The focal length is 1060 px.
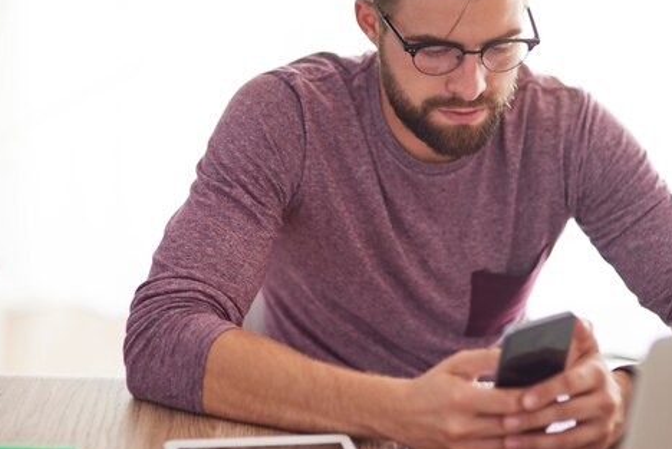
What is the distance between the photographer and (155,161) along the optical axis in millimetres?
3054

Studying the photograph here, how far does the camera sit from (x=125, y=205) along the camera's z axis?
3078mm

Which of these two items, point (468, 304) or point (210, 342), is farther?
point (468, 304)

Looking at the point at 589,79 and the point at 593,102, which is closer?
the point at 593,102

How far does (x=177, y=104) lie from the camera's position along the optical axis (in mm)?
3014

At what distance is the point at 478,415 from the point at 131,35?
2194 mm

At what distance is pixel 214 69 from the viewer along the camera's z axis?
2991mm

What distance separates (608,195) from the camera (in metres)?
1.62

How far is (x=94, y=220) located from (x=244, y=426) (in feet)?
6.71

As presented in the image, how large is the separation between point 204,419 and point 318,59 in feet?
2.37

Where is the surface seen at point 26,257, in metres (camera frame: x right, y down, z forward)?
(-0.89, 0.10, 3.10)

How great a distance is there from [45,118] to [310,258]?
1.64 m

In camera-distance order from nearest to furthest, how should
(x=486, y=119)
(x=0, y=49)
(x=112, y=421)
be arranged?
1. (x=112, y=421)
2. (x=486, y=119)
3. (x=0, y=49)

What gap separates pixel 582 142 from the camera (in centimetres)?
162

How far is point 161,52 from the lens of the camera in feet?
9.85

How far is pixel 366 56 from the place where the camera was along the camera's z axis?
1.70 metres

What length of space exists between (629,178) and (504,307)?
277mm

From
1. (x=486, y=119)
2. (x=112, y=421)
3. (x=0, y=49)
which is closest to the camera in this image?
(x=112, y=421)

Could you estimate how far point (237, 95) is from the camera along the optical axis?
5.15 ft

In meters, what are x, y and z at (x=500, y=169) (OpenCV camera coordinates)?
(0.25, -0.08, 1.63)

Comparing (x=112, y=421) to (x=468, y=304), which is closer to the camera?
(x=112, y=421)

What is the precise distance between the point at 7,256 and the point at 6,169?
0.25 meters

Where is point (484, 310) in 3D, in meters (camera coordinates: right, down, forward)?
(0.23, 0.13, 1.64)
